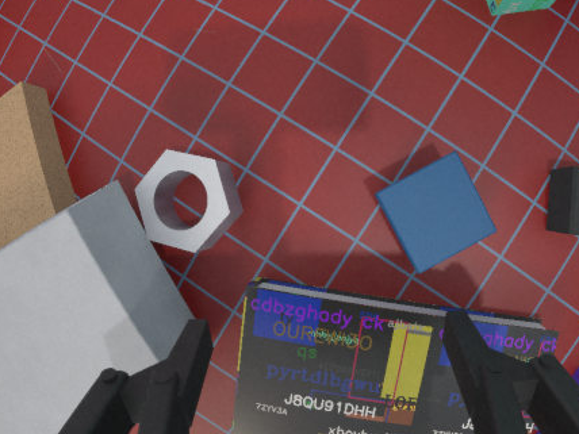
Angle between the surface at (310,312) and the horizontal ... 0°
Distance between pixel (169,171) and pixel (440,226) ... 10.9 cm
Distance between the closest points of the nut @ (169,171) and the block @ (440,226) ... 5.7 cm
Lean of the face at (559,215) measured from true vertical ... 0°
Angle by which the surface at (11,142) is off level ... 0°
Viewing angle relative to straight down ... 10°
